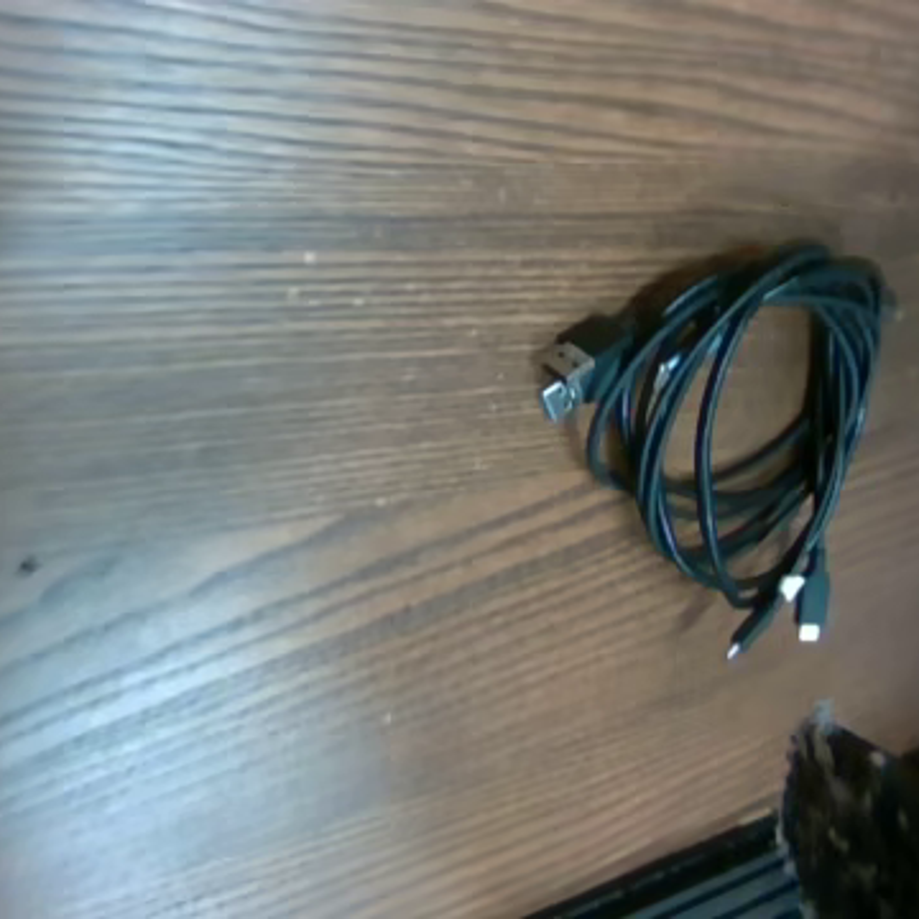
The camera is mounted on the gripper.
gap between jaw tips and the black USB plug at (585, 356), in centimeters? Just the number.
=> 20
